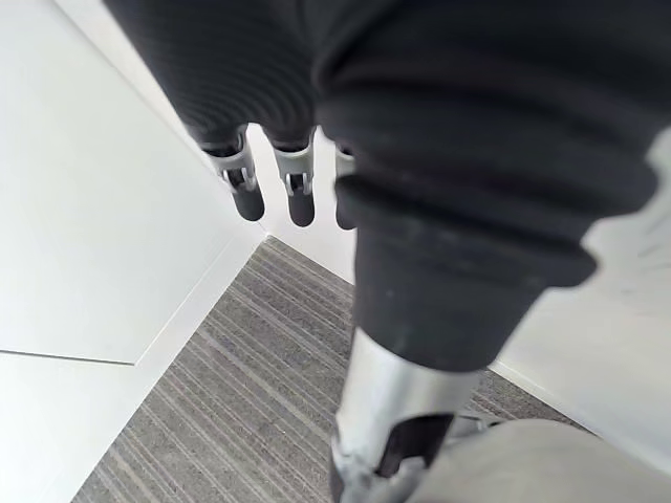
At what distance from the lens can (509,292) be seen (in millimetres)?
58

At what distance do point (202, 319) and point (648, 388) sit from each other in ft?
2.27

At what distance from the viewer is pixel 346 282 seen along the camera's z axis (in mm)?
642

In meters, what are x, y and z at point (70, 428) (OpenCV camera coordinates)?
(-0.477, 0.291, 0.547)

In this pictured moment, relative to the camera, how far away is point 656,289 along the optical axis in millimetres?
167

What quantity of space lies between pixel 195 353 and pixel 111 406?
0.536 feet

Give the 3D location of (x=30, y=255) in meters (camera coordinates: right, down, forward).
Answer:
(-0.344, -0.006, 0.345)

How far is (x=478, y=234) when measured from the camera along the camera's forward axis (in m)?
0.05

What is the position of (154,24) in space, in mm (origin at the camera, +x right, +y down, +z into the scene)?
(-34, -42, 57)

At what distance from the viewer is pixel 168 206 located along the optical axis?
1.495 feet

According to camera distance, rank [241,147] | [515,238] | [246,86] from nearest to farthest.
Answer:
[515,238], [246,86], [241,147]

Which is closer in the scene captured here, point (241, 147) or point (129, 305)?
point (241, 147)

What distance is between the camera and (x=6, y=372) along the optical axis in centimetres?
39.7

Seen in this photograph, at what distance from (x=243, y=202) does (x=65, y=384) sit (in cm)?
54.1

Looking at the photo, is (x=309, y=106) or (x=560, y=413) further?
(x=560, y=413)

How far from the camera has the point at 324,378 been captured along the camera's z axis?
0.58 metres

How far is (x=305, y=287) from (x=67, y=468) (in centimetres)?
54.5

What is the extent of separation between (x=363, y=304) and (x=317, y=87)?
46 mm

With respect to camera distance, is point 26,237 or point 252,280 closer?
point 26,237

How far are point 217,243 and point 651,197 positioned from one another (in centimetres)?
61.2

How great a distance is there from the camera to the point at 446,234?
5.4 cm

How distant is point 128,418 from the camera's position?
2.096 feet

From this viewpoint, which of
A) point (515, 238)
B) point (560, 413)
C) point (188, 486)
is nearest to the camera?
point (515, 238)
